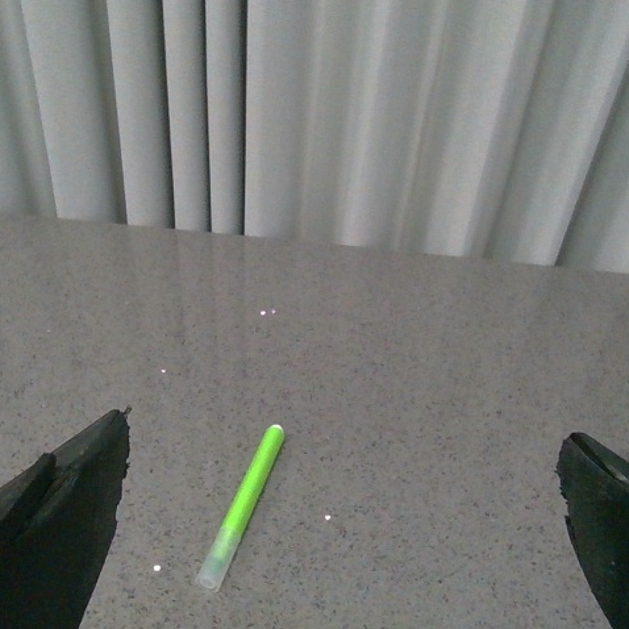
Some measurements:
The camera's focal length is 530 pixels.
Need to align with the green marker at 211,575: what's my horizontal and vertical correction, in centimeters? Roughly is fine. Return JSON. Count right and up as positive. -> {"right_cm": -6, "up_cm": -22}
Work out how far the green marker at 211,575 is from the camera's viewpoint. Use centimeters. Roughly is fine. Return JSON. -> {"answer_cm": 31}
